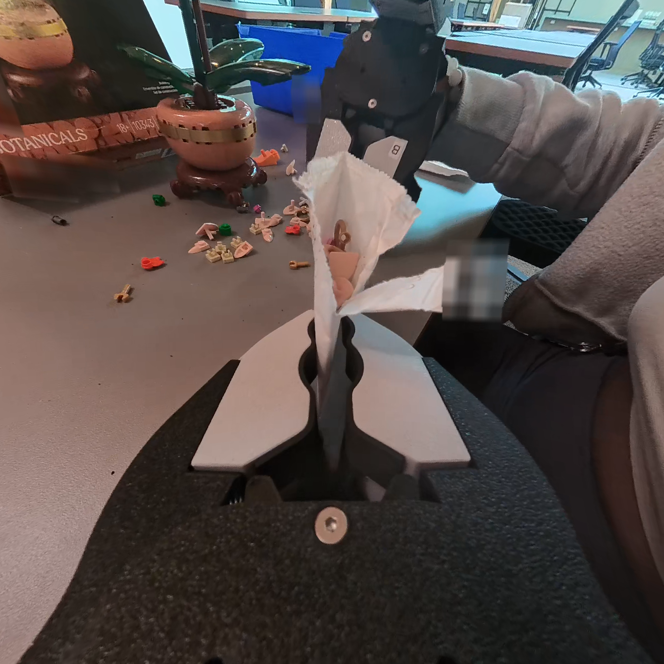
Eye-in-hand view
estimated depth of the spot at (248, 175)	27 centimetres.
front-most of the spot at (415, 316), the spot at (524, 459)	The spot at (524, 459).
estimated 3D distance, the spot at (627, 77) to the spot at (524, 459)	726 centimetres.
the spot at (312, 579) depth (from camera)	4 centimetres.
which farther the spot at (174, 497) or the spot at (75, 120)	The spot at (75, 120).
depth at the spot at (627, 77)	424 centimetres.
